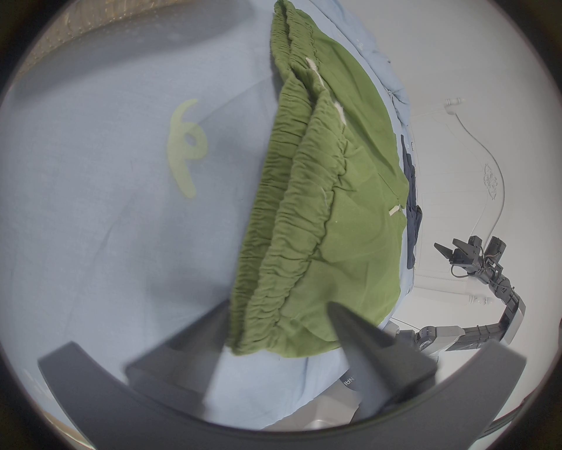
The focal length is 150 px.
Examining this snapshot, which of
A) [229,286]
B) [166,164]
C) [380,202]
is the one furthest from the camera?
[380,202]

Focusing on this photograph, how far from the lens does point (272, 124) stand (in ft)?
0.32

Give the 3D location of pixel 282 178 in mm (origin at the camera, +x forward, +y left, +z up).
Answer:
(87, 0, 27)

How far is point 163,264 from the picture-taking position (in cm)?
6.1

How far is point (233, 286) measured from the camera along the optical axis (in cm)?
8.4

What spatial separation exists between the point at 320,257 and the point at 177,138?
108mm

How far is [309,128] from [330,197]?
0.139ft

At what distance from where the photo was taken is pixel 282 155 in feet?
0.28

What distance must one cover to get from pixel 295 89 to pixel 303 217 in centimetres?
9.0

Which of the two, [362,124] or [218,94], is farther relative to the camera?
[362,124]

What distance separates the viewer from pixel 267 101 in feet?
0.31

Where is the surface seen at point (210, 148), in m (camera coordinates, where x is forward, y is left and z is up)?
(0.074, 0.039, 0.042)

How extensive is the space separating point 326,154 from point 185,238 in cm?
8.7

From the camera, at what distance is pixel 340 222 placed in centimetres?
9.4

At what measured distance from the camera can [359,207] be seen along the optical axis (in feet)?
0.34

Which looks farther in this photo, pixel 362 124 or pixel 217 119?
pixel 362 124

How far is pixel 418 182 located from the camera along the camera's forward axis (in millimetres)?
790

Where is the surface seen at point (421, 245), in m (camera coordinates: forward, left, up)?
(0.744, -0.885, -0.129)

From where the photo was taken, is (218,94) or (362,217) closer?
(218,94)

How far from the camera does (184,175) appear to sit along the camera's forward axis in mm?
67

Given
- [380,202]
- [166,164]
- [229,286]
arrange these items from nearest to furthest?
[166,164] → [229,286] → [380,202]

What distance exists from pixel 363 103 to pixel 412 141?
1271 mm

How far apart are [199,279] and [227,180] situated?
57 mm
